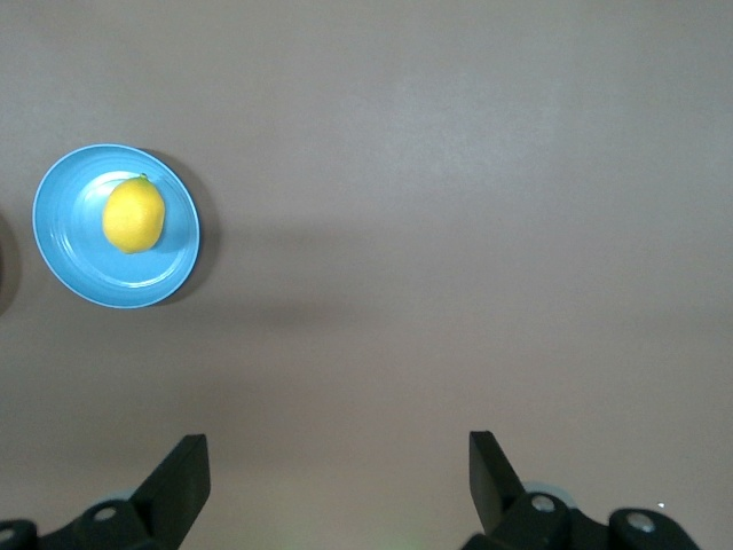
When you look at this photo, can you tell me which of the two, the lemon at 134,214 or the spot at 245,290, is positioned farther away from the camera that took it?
spot at 245,290
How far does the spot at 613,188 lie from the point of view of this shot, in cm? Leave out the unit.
54.8
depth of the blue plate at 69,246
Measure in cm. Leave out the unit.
54.0
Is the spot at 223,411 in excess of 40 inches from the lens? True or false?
false
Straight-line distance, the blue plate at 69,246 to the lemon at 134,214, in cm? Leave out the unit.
12.6
